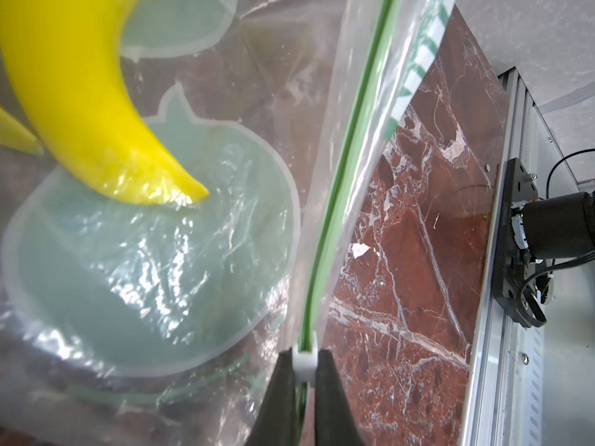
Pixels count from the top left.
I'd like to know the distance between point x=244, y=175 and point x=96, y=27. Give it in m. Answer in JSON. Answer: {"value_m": 0.075}
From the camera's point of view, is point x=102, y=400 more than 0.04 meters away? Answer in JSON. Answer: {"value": true}
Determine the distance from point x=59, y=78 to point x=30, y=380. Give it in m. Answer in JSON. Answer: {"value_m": 0.094}
